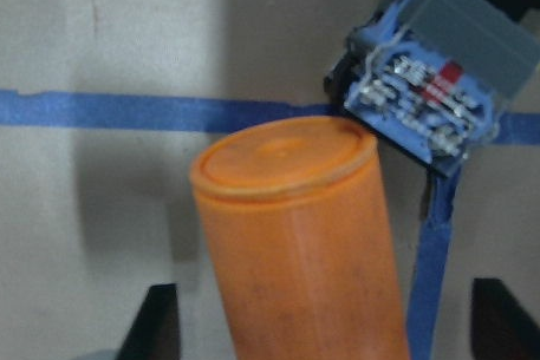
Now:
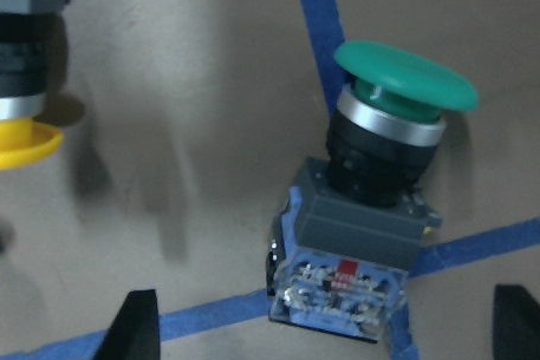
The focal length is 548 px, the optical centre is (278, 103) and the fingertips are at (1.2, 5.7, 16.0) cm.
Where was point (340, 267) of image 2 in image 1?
[443, 69]
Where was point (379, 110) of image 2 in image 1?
out of view
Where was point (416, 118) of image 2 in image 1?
out of view
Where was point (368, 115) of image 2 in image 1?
out of view
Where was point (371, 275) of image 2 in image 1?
[470, 93]
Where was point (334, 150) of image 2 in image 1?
out of view
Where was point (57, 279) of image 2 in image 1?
[91, 13]
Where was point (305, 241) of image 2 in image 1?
[420, 23]
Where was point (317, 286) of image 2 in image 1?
[410, 85]
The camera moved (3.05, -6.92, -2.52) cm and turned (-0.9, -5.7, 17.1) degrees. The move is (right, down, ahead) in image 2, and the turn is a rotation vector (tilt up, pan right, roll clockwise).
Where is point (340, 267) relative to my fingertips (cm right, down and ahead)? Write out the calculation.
In image 1: (443, 69)
Lens distortion: small
Without the rotation = (443, 69) rotated by (0.9, 5.7, -17.1) degrees = (485, 2)
Parallax in y = 2 - 267 = -265 px
Pixels from centre = 2 - 103 = -101 px
Depth = (focal length * move down - pixels from centre * move ahead) / parallax = (548 * (-6.92) - (-101) * (-2.52)) / (-265) = (-3792.16 - 254.52) / (-265) = -4046.68 / (-265) = 15.3 cm
Right of the camera = (x - centre x) * depth / focal length = (340 - 278) * 15.3 / 548 = 1.7 cm
Down from the camera = (y - centre y) * depth / focal length = (267 - 103) * 15.3 / 548 = 4.6 cm
From the fingertips = (right, down, depth) - fingertips = (1.7, 4.6, 15.3) - (1.2, 5.7, 16.0) = (0.5, -1.1, -0.7) cm
Between the fingers? maybe
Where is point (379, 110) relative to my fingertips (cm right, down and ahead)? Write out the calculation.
In image 1: out of view, so can't triangulate
Estimated depth: about 14.2 cm
Right of the camera = (x - centre x) * depth / focal length = (379 - 278) * 14.2 / 548 = 2.6 cm
Down from the camera = (y - centre y) * depth / focal length = (110 - 103) * 14.2 / 548 = 0.2 cm
From the fingertips = (right, down, depth) - fingertips = (2.6, 0.2, 14.2) - (1.2, 5.7, 16.0) = (1.4, -5.5, -1.8) cm
Between the fingers? no
